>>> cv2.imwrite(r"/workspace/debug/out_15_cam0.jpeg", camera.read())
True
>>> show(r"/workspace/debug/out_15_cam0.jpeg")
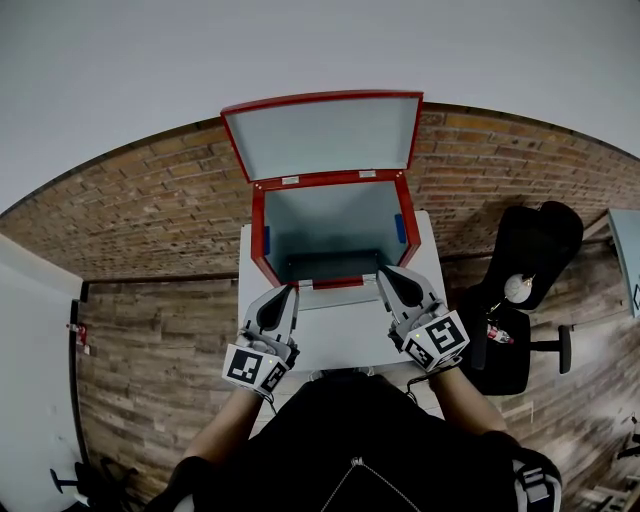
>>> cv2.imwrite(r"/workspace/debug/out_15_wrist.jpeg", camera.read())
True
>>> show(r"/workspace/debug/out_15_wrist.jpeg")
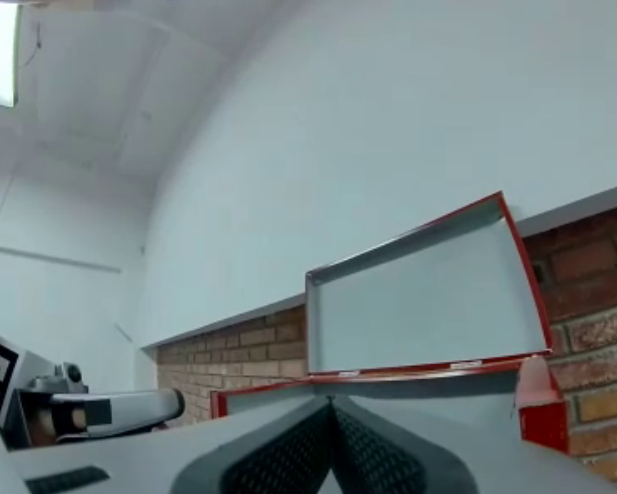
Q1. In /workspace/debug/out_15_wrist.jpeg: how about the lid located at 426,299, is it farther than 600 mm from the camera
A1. nope

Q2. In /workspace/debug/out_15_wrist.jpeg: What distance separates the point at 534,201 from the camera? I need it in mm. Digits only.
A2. 250

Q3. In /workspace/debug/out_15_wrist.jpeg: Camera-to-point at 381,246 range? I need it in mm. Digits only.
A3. 395

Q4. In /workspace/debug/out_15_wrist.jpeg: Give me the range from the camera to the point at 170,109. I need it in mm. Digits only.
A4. 1820

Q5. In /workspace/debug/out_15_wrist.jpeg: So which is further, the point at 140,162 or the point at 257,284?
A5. point at 140,162

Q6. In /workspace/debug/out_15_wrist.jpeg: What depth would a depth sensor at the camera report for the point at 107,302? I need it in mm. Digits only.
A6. 1963

